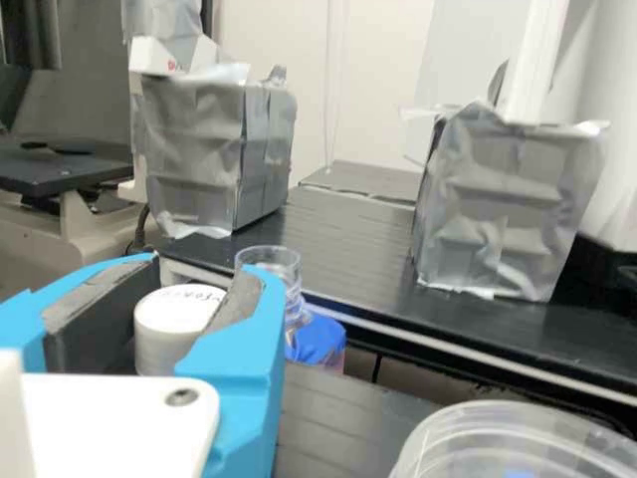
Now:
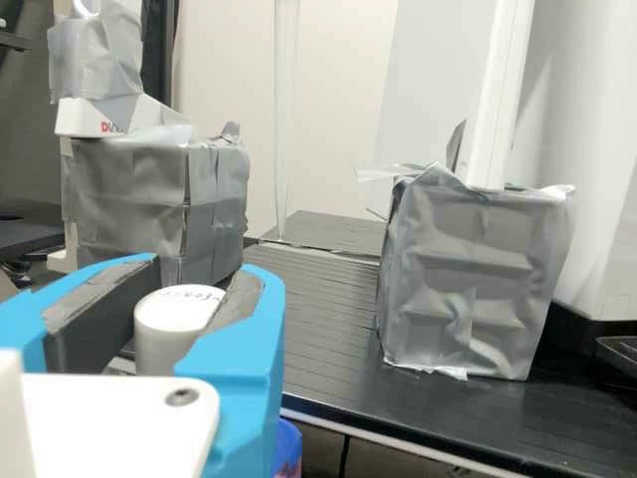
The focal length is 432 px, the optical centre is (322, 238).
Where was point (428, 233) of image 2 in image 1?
[466, 165]
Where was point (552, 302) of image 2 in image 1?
[578, 234]
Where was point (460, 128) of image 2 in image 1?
[502, 69]
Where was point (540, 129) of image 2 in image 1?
[581, 71]
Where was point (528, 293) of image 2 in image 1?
[556, 222]
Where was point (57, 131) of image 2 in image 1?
[130, 68]
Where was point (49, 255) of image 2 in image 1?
[119, 184]
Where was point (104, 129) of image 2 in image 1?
[170, 68]
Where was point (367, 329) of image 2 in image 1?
[403, 257]
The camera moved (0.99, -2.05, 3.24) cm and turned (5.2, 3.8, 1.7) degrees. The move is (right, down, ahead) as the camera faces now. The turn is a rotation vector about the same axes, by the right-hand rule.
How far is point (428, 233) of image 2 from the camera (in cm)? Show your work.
Match in image 1: (466, 165)
Lens distortion: small
Without the rotation = (466, 165) rotated by (-5.2, -3.8, -1.7) degrees = (432, 202)
Shift in y = 202 - 233 = -31 px
Pixels from centre = 202 - 238 = -36 px
Depth = (focal length * move down - pixels from centre * move ahead) / shift = (432 * (-2.05) - (-36) * 3.24) / (-31) = (-885.6 - (-116.64)) / (-31) = -768.96 / (-31) = 24.8 cm
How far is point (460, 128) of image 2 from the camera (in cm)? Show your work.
Match in image 1: (502, 69)
Lens distortion: small
Without the rotation = (502, 69) rotated by (-5.2, -3.8, -1.7) degrees = (460, 112)
Shift in y = 112 - 128 = -16 px
Pixels from centre = 112 - 238 = -126 px
Depth = (focal length * move down - pixels from centre * move ahead) / shift = (432 * (-2.05) - (-126) * 3.24) / (-16) = (-885.6 - (-408.24)) / (-16) = -477.36 / (-16) = 29.8 cm
